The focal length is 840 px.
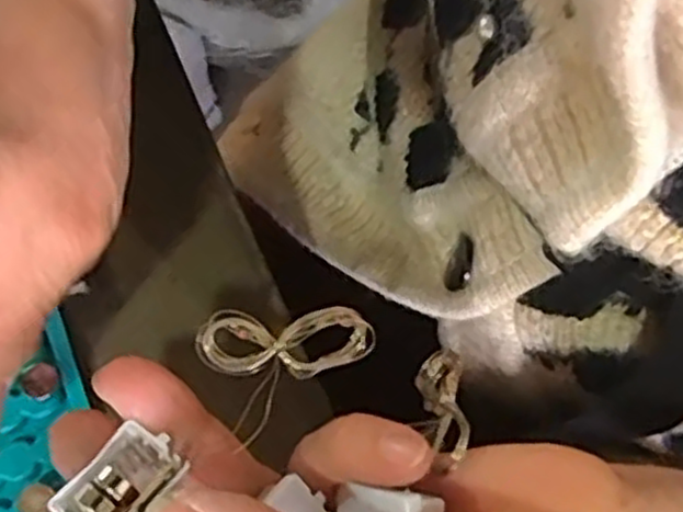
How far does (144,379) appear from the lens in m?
0.188

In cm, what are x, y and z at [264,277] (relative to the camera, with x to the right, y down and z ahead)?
(-2.5, 0.7, 27.8)

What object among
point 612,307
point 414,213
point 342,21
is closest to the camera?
point 612,307

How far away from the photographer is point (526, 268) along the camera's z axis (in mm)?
281

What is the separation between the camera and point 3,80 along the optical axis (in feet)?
0.624

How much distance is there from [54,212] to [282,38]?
830 millimetres

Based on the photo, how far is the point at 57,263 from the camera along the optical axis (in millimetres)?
201

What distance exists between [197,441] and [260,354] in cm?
3.3

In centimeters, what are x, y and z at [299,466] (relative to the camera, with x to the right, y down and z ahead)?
(-1.0, 5.1, 20.1)

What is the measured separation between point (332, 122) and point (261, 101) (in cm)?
5.3

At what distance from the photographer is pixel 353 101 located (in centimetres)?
39.4

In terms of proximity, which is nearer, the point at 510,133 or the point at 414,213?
the point at 510,133

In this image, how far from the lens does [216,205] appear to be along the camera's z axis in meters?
0.287

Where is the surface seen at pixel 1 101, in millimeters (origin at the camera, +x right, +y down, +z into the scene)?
(-75, -34, 188)

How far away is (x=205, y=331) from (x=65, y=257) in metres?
0.039

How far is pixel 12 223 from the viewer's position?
19.4 cm

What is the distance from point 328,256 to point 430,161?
0.064 meters

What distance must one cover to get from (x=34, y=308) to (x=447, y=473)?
10.6 centimetres

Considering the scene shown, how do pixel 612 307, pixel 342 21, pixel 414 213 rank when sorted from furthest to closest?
pixel 342 21, pixel 414 213, pixel 612 307

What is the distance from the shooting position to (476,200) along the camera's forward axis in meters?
0.291

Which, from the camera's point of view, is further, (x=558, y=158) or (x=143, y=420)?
(x=558, y=158)

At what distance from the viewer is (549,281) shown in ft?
0.922

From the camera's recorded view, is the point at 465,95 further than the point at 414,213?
No
